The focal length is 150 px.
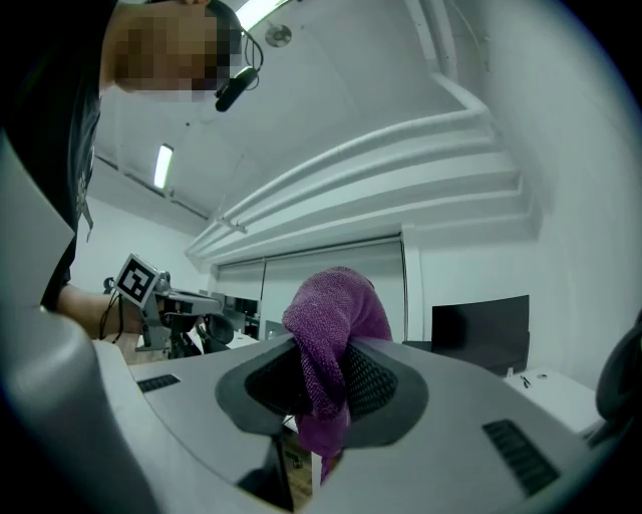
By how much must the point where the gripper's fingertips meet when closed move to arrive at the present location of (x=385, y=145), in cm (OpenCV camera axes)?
(33.3, -64.1, 55.9)

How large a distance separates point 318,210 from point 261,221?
34.90 inches

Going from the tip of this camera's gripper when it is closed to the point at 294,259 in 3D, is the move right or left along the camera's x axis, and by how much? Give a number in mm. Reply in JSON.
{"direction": "left", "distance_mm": 344}

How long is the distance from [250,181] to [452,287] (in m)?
3.231

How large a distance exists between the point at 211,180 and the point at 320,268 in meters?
2.894

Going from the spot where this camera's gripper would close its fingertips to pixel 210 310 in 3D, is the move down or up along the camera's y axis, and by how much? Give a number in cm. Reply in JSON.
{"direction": "down", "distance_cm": 5.6}

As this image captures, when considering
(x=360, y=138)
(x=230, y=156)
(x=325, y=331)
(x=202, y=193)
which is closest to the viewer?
(x=325, y=331)

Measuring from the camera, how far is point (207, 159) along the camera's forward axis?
1.977m

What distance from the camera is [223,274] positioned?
8.837ft

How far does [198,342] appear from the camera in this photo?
101.4 centimetres

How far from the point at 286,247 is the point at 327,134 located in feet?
5.269

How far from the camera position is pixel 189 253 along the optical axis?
2.827 metres

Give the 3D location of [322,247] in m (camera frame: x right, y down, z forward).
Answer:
(-0.016, -0.089, 1.565)

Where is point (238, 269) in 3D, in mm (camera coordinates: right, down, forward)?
(-1482, 233, 2411)

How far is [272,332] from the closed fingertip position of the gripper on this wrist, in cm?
129.3

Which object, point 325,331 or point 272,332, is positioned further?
point 272,332

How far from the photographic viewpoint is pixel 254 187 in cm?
236.1

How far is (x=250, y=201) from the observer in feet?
3.961

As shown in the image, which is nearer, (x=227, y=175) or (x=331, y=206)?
(x=331, y=206)

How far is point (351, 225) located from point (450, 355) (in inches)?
43.23

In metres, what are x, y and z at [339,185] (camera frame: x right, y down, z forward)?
(0.108, -0.494, 0.997)

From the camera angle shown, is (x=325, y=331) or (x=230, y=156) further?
(x=230, y=156)

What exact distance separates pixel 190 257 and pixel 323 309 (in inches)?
166.17

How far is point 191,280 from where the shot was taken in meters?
2.809

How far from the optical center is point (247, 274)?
2220 millimetres

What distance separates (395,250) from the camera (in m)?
1.198

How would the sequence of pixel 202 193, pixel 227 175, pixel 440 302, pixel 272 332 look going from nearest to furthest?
pixel 440 302 < pixel 272 332 < pixel 227 175 < pixel 202 193
